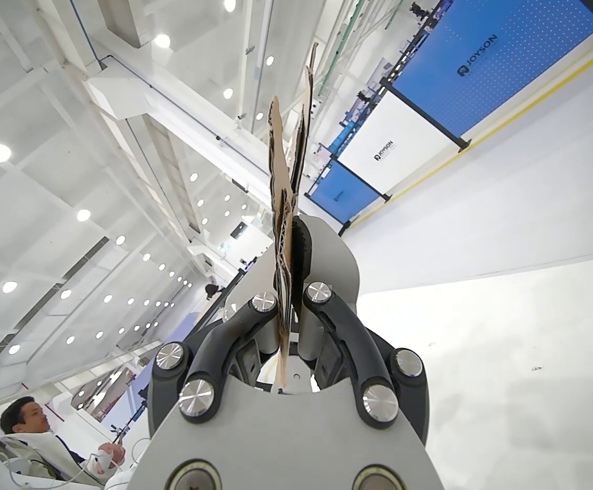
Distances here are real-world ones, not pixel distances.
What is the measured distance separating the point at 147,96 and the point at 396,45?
157.16 inches

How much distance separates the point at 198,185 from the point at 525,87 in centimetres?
521.5

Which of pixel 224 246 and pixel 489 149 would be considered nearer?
pixel 489 149

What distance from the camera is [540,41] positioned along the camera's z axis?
62.32 inches

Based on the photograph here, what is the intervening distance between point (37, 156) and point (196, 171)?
2414 millimetres

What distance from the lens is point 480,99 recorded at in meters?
2.15

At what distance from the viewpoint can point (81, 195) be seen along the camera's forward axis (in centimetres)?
362.7

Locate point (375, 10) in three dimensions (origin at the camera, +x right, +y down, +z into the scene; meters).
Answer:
(1.379, -4.110, 3.911)

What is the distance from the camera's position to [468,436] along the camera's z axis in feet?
0.94

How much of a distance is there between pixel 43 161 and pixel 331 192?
4014 mm

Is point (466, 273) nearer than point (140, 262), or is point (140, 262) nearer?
point (466, 273)

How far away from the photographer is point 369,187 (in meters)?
3.84

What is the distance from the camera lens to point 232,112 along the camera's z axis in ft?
16.04

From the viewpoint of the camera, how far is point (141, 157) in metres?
3.81

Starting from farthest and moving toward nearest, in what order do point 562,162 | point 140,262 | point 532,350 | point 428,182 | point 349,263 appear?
point 140,262 → point 428,182 → point 562,162 → point 532,350 → point 349,263

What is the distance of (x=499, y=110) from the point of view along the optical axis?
2135mm

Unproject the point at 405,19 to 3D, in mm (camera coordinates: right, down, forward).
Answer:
(1783, -3688, 3639)

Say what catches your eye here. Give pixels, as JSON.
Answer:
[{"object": "carton", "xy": [284, 180]}]
